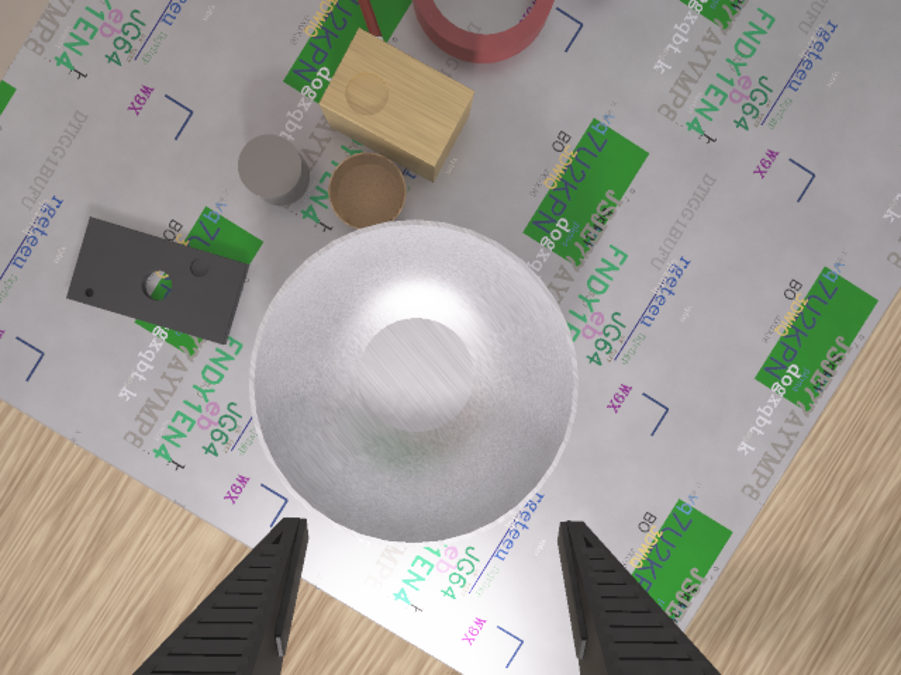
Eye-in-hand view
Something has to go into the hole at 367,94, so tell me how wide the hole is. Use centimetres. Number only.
3

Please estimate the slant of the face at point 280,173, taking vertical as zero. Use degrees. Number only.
90

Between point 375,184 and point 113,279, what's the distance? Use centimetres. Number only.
19

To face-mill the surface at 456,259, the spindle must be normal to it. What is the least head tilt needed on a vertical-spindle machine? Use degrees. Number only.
59

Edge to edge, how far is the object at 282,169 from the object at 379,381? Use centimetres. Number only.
6

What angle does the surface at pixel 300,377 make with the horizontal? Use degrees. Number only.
51

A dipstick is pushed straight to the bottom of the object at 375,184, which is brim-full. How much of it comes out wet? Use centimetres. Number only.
2

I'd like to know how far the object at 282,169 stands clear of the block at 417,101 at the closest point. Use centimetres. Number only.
3

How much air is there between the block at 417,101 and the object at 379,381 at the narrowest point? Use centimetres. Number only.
4

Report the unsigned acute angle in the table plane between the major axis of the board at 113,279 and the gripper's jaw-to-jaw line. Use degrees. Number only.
16

